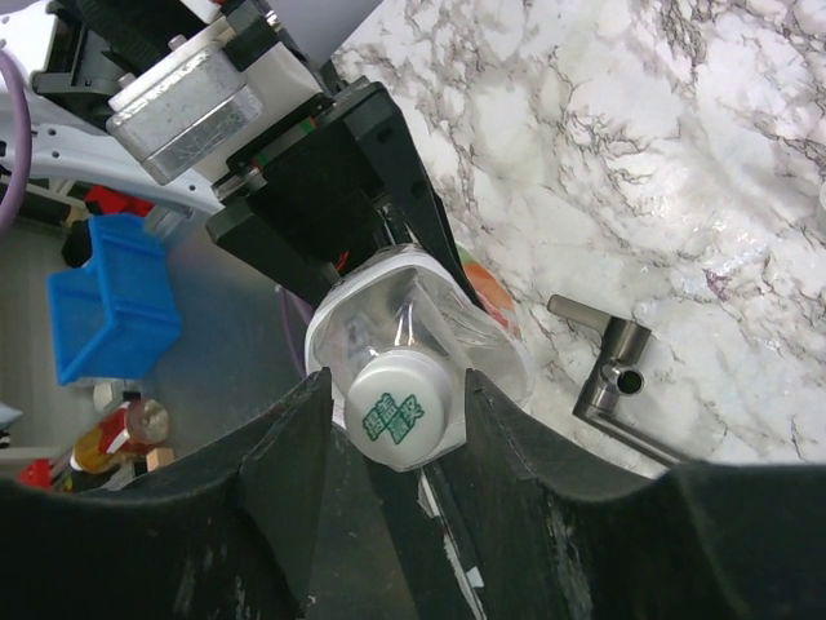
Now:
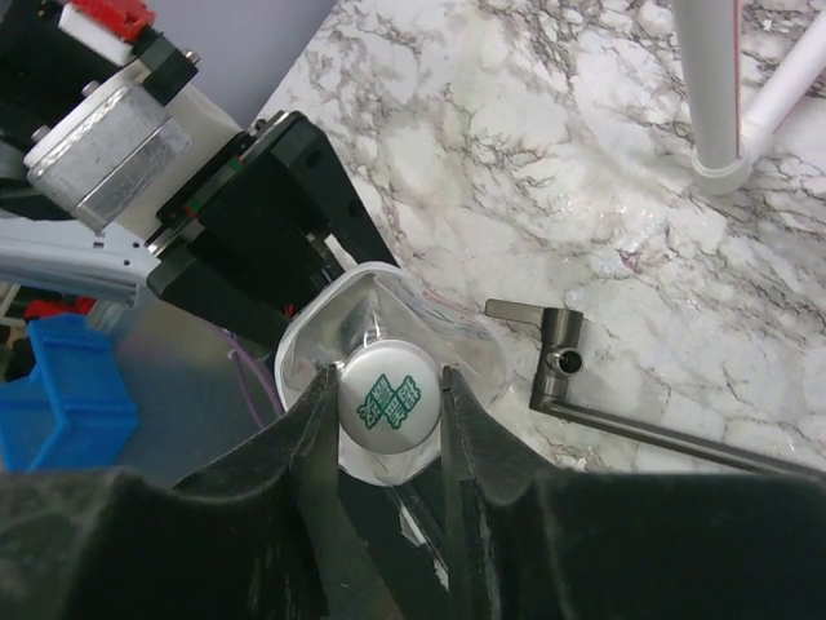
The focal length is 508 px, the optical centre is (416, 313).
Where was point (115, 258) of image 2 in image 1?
[183, 180]
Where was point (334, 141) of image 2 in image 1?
[420, 88]
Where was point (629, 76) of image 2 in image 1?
[766, 77]
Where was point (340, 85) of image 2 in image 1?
[436, 26]
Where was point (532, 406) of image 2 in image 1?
[575, 412]
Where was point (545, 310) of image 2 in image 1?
[611, 319]
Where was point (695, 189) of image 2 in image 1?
[811, 221]
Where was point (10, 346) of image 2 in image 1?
[69, 225]
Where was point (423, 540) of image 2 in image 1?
[438, 513]
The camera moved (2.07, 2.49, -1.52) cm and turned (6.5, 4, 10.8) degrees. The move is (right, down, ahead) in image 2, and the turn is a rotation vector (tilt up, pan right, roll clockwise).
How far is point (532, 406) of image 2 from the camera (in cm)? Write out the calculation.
Match in image 1: (575, 412)
Lens distortion: small
Corrected for the turn = (575, 412) rotated by (-6.5, -4, -10.8) degrees = (562, 442)
Disparity in y = 442 − 406 = 36 px
Pixels from centre = 442 − 313 = 129 px
Depth = (focal length × move down − pixels from centre × move ahead) ÷ disparity = (508 × 2.49 − 129 × (-1.52)) ÷ 36 = (1264.92 − (-196.08)) ÷ 36 = 1461 ÷ 36 = 40.6 cm
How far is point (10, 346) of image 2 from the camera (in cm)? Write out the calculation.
Match in image 1: (69, 225)
Lens distortion: small
Corrected for the turn = (69, 225) rotated by (-6.5, -4, -10.8) degrees = (11, 353)
Disparity in y = 353 − 346 = 7 px, too small to triangulate
Depth ≈ 224.1 cm
